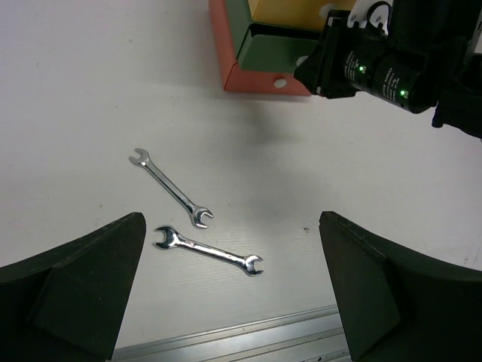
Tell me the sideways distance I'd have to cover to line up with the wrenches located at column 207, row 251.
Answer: left 4.2 centimetres
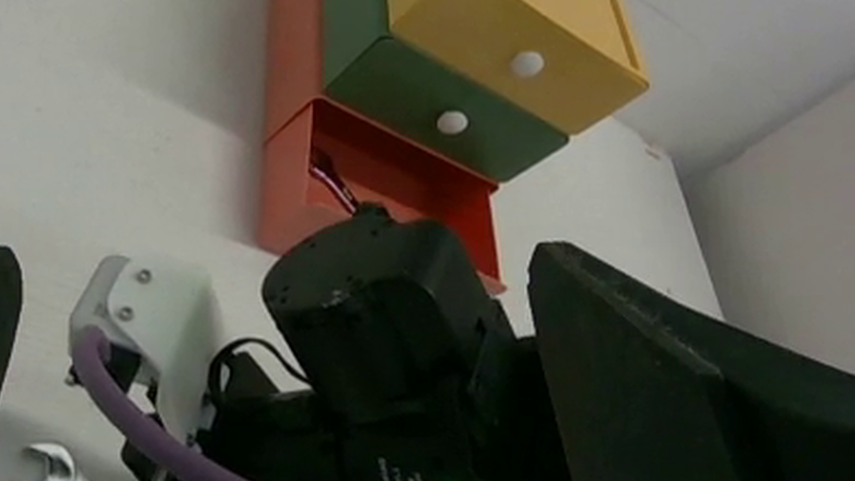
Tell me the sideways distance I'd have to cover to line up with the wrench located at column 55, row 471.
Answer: left 12.0 centimetres
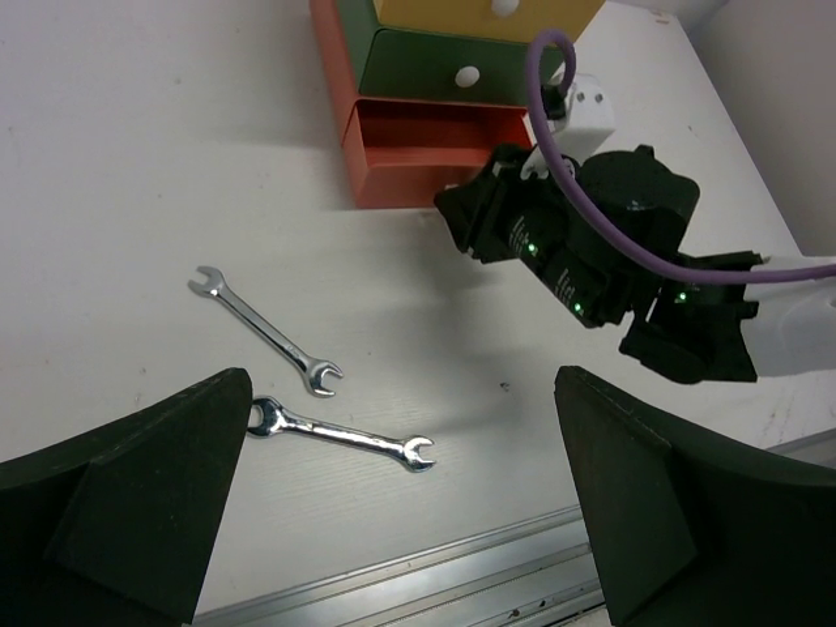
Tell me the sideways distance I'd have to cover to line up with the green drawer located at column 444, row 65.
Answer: right 2.6 centimetres
